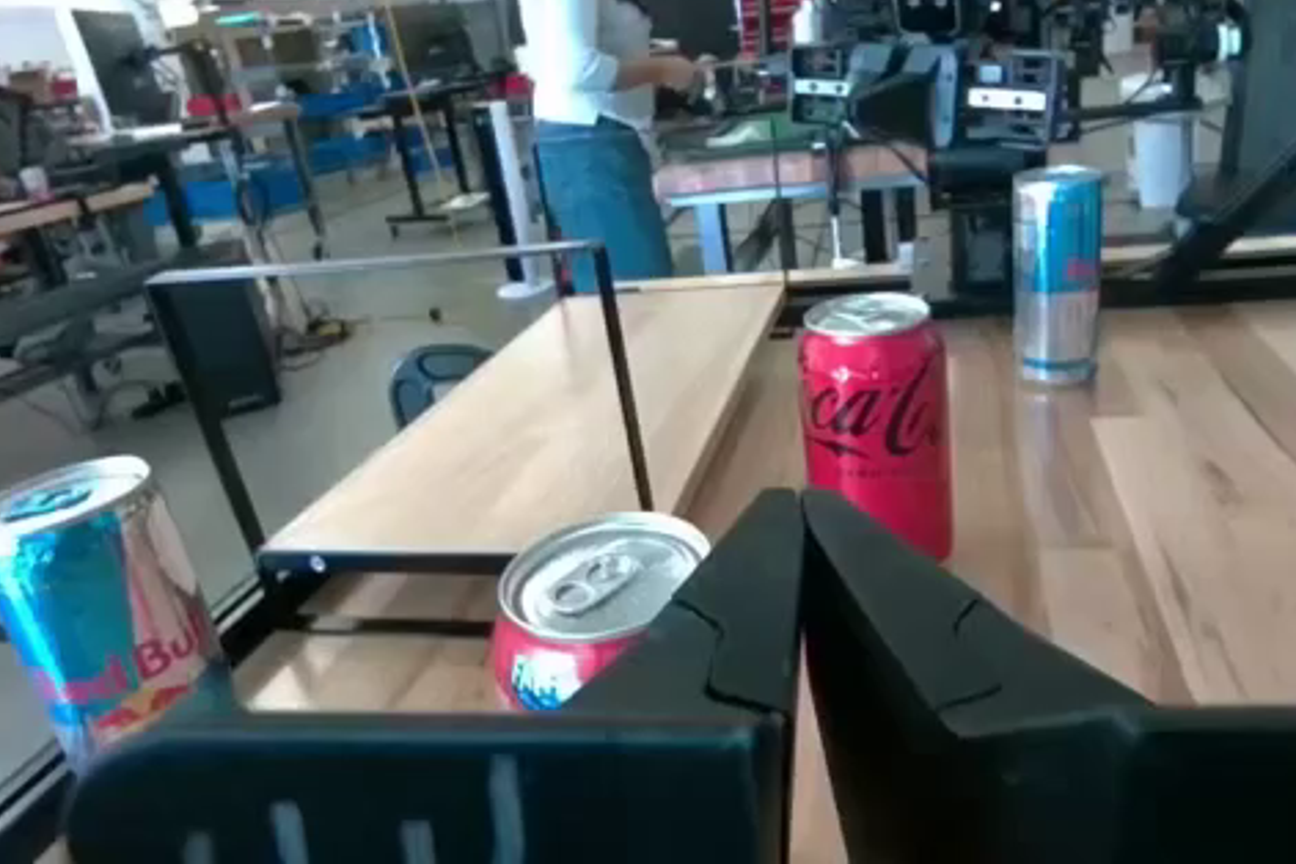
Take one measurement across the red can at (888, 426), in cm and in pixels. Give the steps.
Real span ≈ 6.0 cm
Edge pixels: (805, 430), (945, 424)
Span in the image = sqrt((945 - 805)^2 + (430 - 424)^2) = 140 px
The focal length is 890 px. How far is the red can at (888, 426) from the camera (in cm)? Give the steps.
Distance from the camera = focal length * real span / span in the image = 890 * 6.0 / 140 = 38.1 cm
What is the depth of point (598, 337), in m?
0.67
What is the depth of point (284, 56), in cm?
445.6
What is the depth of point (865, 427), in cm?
37.3
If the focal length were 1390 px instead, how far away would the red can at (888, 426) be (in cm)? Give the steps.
Distance from the camera = focal length * real span / span in the image = 1390 * 6.0 / 140 = 59.6 cm
